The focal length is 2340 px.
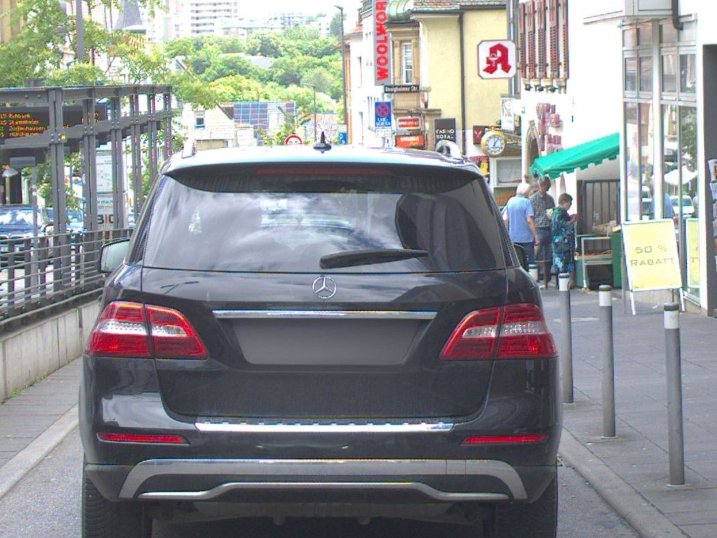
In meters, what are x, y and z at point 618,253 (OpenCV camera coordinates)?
(4.38, -0.26, 39.39)

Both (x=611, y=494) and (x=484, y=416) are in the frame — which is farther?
(x=611, y=494)

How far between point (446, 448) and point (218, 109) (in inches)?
1266

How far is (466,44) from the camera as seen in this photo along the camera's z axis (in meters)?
74.9

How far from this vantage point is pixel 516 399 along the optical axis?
8.65 meters

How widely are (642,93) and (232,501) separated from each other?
25.1 metres

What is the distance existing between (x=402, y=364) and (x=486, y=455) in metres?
0.64

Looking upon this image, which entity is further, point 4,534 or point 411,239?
point 4,534

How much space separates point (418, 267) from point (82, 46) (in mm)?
35186

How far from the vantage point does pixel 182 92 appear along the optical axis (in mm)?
36794

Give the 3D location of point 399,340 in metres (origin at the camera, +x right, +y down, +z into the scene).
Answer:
(0.15, 0.26, 8.74)

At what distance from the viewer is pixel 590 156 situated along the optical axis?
122 feet

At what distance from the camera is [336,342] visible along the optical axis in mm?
8689

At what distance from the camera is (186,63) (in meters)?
39.6

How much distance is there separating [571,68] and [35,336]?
2639 cm

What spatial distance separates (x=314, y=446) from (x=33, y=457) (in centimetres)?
542

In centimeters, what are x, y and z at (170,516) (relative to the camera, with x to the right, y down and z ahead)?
(-76, 99, 942)

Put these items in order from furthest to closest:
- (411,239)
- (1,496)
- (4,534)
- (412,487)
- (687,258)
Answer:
(687,258), (1,496), (4,534), (411,239), (412,487)

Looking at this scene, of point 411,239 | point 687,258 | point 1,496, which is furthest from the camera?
point 687,258

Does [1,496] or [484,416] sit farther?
[1,496]

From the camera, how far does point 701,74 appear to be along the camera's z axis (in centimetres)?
2831

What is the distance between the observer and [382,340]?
8.68 metres

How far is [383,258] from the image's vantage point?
8.64m
